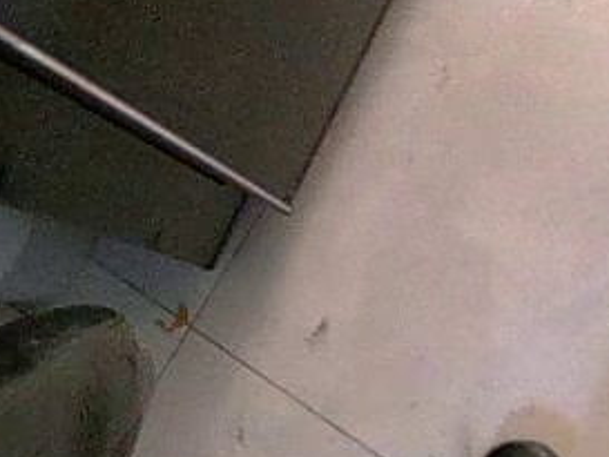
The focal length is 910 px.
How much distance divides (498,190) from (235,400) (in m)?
0.25

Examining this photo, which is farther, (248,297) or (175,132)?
(248,297)

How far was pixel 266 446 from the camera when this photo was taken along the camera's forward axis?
669 millimetres

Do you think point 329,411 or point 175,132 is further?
point 329,411

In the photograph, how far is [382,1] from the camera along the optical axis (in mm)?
635

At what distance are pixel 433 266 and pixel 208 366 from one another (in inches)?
7.46

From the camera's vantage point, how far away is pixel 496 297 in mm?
629

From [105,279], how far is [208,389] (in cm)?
12.5

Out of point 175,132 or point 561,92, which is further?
point 561,92

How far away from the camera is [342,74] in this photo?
2.043 ft

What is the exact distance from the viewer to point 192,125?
1.604 feet

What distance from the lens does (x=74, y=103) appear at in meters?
0.44

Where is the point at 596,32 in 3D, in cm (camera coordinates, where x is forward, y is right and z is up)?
(63.6, 20.8, 13.9)

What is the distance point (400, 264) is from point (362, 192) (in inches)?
2.42

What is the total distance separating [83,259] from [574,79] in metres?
0.41

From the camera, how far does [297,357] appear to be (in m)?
0.67

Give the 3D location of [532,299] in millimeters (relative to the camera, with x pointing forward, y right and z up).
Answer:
(620, 159, -50)

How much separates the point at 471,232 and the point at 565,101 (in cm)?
11.4

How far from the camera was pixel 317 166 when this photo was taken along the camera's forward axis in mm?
687

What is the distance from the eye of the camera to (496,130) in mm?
648

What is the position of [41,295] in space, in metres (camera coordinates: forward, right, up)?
(0.714, -0.204, -0.053)
